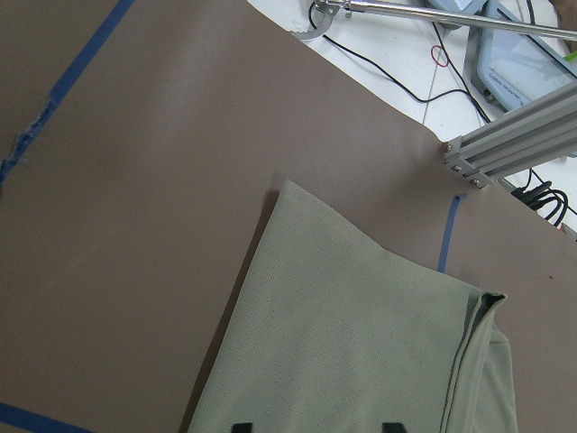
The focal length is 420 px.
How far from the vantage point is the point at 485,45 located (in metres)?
0.76

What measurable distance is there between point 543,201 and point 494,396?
1.158ft

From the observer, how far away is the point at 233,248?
35.5 cm

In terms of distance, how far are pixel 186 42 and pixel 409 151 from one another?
266 millimetres

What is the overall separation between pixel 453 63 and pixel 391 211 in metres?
0.44

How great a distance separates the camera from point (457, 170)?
0.50m

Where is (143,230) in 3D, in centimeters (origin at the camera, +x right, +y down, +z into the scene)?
(-11.2, 0.9, 32.3)

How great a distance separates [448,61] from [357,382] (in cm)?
60.2

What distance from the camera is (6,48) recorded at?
1.012 feet

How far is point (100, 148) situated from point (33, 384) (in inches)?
6.72

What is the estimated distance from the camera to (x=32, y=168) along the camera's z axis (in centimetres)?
29.7

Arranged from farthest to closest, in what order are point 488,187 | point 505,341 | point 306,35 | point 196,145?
point 306,35 > point 488,187 > point 505,341 > point 196,145

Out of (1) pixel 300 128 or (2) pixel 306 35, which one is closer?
(1) pixel 300 128

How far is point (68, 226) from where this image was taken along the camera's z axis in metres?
0.30

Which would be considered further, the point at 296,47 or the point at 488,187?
the point at 488,187

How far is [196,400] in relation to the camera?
1.019 ft

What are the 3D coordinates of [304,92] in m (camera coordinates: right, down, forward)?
(0.016, -0.130, 0.431)

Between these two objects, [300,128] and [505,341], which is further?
[505,341]

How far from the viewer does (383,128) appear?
1.548 ft

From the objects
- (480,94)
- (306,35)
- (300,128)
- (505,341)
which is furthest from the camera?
(480,94)

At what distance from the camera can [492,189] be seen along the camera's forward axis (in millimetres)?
536

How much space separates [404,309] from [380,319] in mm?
33

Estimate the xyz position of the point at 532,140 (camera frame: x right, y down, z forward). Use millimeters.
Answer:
(245, -79, 421)
